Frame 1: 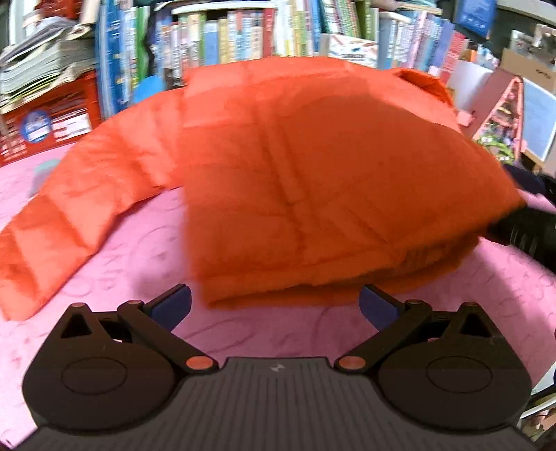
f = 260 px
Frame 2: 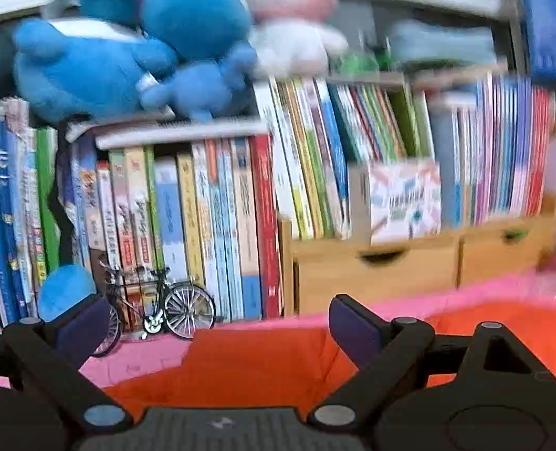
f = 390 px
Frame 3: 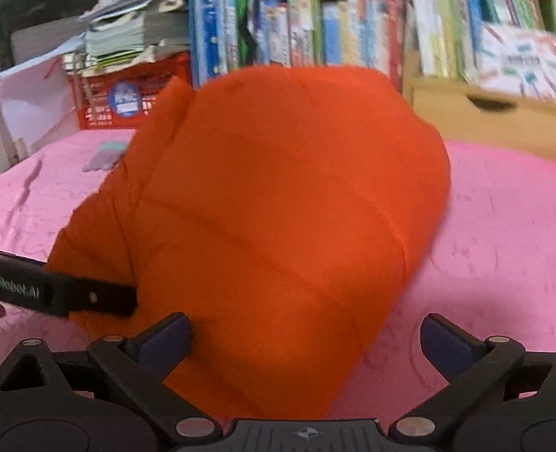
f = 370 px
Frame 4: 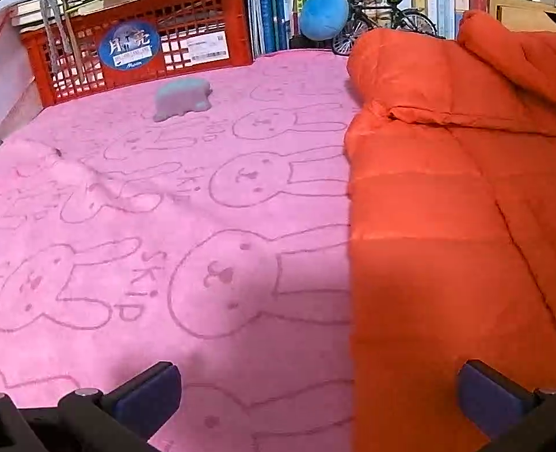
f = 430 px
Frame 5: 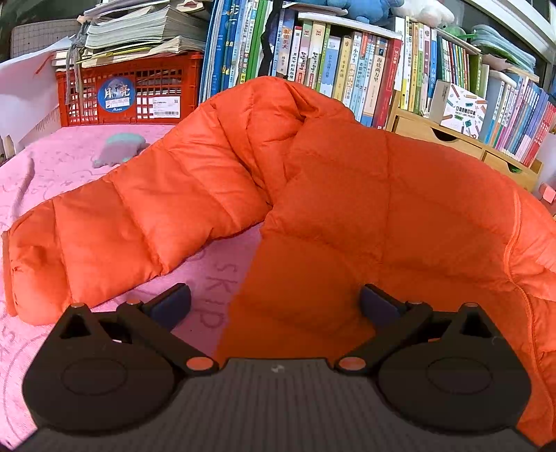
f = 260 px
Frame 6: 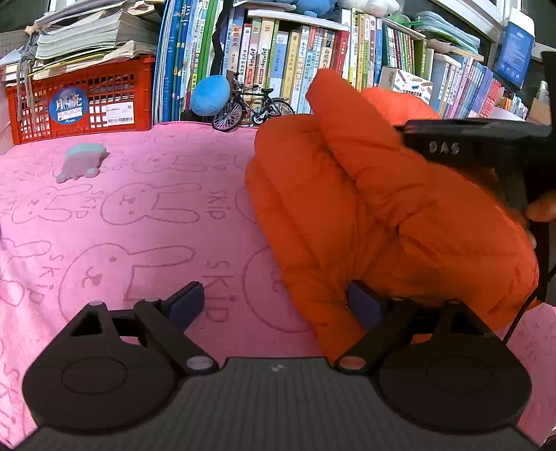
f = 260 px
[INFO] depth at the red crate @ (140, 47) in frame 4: 587 mm
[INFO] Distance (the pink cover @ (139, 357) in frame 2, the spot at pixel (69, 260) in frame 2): 130 mm
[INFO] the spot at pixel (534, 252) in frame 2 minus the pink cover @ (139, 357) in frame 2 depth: 156 mm
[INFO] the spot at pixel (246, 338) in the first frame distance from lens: 167 mm
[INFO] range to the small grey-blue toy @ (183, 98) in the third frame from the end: 453 mm
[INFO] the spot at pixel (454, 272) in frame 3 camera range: 263 mm
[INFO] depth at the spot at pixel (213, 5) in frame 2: 401 mm
